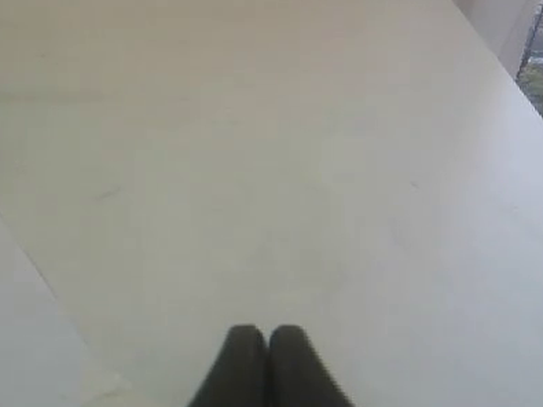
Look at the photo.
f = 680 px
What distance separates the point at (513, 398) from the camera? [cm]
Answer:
approximately 31 centimeters
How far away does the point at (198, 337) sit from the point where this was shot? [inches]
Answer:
approximately 12 inches
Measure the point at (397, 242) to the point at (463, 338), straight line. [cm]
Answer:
approximately 7 centimeters
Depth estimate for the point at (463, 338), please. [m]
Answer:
approximately 0.33 meters
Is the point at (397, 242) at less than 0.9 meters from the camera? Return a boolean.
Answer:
true
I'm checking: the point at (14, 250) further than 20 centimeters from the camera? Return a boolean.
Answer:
true
